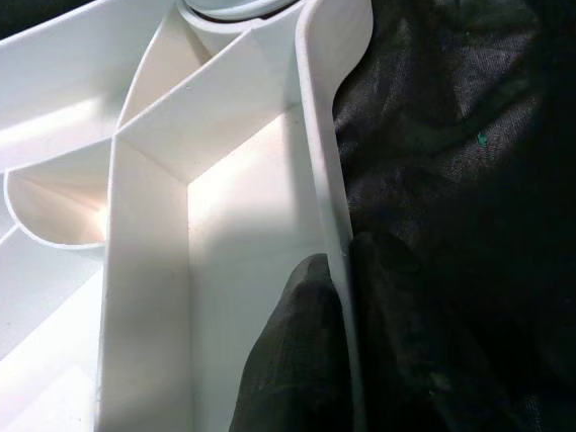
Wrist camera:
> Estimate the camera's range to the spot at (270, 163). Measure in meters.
Looks like 0.137 m.
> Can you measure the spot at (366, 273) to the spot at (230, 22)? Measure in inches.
It comes to 3.3 in.
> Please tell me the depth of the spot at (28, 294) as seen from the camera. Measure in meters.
Looks like 0.152 m.
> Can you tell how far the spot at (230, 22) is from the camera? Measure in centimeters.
That's 11.6 cm.
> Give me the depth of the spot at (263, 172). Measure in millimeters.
138 mm.
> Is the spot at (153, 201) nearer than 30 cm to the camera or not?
Yes
